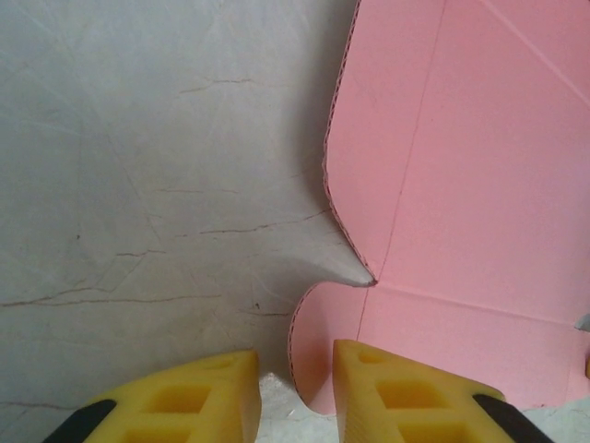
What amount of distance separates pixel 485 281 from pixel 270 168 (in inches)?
3.73

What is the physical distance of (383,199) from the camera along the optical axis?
0.329 feet

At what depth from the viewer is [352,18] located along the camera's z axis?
88 millimetres

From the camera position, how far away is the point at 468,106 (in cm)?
11.5

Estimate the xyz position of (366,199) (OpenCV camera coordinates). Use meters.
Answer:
(0.021, -0.006, 0.097)

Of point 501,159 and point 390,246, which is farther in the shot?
point 501,159

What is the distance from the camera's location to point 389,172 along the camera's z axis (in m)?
0.101

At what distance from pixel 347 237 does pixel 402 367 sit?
3.5 centimetres

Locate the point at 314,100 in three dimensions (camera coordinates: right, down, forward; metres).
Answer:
(0.006, -0.029, 0.086)

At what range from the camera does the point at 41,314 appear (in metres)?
0.063

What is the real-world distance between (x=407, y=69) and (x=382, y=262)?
54 mm

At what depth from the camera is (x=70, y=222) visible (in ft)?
0.208

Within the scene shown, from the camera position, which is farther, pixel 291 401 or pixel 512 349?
pixel 512 349

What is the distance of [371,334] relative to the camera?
103 millimetres

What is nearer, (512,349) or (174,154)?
(174,154)

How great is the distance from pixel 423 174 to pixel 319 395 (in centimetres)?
6.9

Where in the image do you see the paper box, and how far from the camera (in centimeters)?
(461, 185), 11.7 centimeters

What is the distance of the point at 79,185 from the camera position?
2.50 inches
